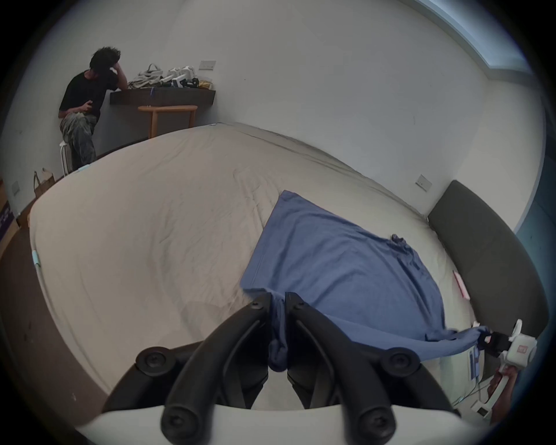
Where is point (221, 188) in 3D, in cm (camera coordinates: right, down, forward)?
(-15.5, -9.6, 42.7)

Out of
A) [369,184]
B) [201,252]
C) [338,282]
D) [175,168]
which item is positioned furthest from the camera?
[369,184]

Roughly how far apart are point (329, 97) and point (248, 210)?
45.13 inches

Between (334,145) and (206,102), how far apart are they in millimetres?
1144

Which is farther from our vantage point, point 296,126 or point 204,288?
point 296,126

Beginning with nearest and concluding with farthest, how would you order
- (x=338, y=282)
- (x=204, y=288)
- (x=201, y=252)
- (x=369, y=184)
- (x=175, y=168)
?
(x=204, y=288) < (x=201, y=252) < (x=338, y=282) < (x=175, y=168) < (x=369, y=184)

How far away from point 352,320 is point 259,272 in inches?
7.73

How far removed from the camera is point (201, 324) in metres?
0.180

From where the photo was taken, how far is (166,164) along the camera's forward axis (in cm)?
43.6

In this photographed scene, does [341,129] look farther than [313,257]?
Yes

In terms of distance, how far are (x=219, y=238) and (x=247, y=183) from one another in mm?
240

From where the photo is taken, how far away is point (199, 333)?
170mm

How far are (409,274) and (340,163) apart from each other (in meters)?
0.975

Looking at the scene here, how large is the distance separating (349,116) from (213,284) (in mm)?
1333

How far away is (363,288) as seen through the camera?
320 millimetres

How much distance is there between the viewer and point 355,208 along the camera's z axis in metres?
0.628

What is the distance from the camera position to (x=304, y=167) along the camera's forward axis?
782 mm

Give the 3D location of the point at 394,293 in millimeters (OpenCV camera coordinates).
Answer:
(305, 184, 335)

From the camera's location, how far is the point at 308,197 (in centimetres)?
55.1

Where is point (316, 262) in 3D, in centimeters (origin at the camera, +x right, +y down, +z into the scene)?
(8.2, 8.2, 33.6)

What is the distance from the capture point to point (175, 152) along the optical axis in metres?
0.510

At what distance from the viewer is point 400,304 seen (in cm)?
31.3

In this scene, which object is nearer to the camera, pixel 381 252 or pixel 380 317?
pixel 380 317
